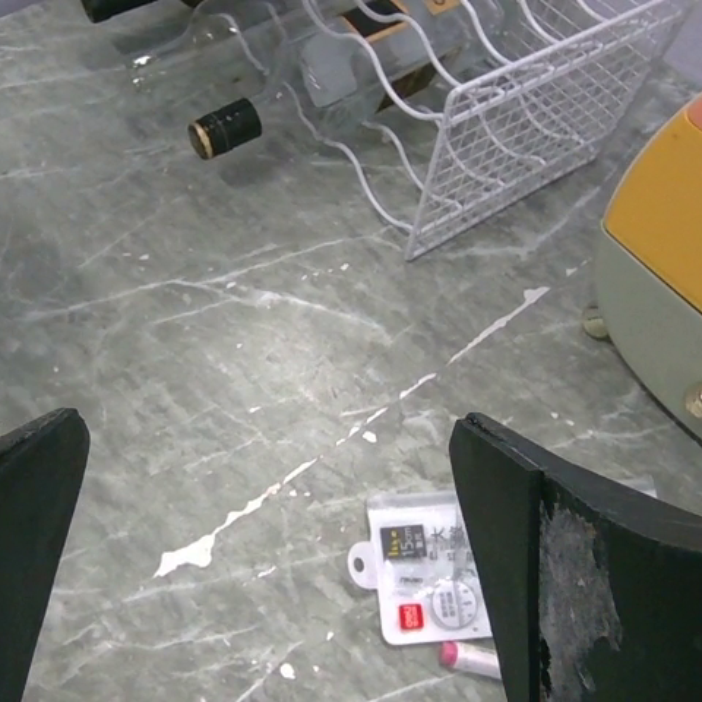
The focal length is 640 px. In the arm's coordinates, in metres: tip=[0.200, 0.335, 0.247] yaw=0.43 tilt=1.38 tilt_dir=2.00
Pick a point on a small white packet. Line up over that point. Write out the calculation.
Small white packet: at (429, 562)
Where the gripper would land: (272, 588)
Gap right in the image: about 0.089 m
Gap up in the image: about 0.014 m
Image right, in the arm's axes = (cos(yaw), sin(yaw)) = (cos(0.43), sin(0.43)) = (0.909, 0.417)
Image up, in the arm's axes = (-sin(yaw), cos(yaw)) = (-0.417, 0.909)
Move = gap right * image right + gap up * image up = 0.089 * (0.909, 0.417) + 0.014 * (-0.417, 0.909) = (0.075, 0.050) m
Target = tip + move = (0.200, 0.335) + (0.075, 0.050) = (0.275, 0.385) m
Length of the move = sqrt(0.075^2 + 0.050^2) = 0.090 m
Lined up before moving (within 0.02 m)? 0.090 >= 0.02, so no
